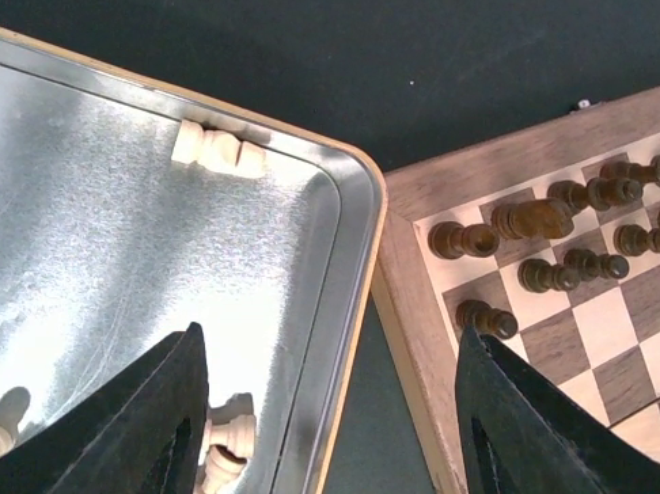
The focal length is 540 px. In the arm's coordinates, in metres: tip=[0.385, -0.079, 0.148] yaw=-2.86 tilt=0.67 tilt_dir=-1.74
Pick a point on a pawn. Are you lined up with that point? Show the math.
Pawn: at (486, 319)
Going straight down, the gripper lands at: (229, 300)
Offset right in the image ≈ 0.102 m
Offset up in the image ≈ -0.007 m
Image right, in the arm's axes = (cos(yaw), sin(yaw)) = (cos(-2.86), sin(-2.86)) = (-0.961, -0.278)
Image up, in the arm's axes = (-sin(yaw), cos(yaw)) = (0.278, -0.961)
Move = offset right × image right + offset up × image up = 0.102 × (-0.961, -0.278) + (-0.007) × (0.278, -0.961) = (-0.100, -0.022) m
Target = tip + move = (0.385, -0.079) + (-0.100, -0.022) = (0.285, -0.101) m
Length of the move = √((-0.100)² + (-0.022)²) = 0.102 m
Lined up (within 0.02 m)? 0.102 ≥ 0.02, so no
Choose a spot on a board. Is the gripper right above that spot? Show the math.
Board: at (656, 350)
Going straight down, the gripper lands at: (229, 300)
Offset right in the image ≈ 0.205 m
Offset up in the image ≈ -0.026 m
Image right, in the arm's axes = (cos(yaw), sin(yaw)) = (cos(-2.86), sin(-2.86)) = (-0.961, -0.278)
Image up, in the arm's axes = (-sin(yaw), cos(yaw)) = (0.278, -0.961)
Move = offset right × image right + offset up × image up = 0.205 × (-0.961, -0.278) + (-0.026) × (0.278, -0.961) = (-0.204, -0.032) m
Target = tip + move = (0.385, -0.079) + (-0.204, -0.032) = (0.181, -0.111) m
Length of the move = √((-0.204)² + (-0.032)²) = 0.206 m
Lined up (within 0.02 m)? 0.206 ≥ 0.02, so no
